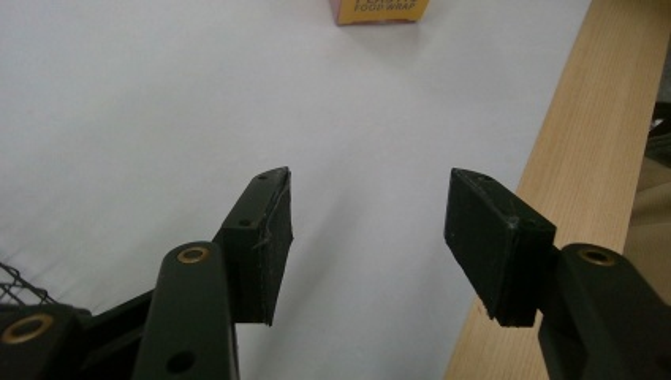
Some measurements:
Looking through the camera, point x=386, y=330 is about 14.6 cm away.
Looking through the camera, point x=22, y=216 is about 14.1 cm away.
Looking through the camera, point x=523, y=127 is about 19.4 cm away.
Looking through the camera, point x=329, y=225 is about 15.8 cm away.
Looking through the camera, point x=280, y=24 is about 19.4 cm away.
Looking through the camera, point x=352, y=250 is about 15.5 cm away.
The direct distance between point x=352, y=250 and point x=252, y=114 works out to 8.3 cm.
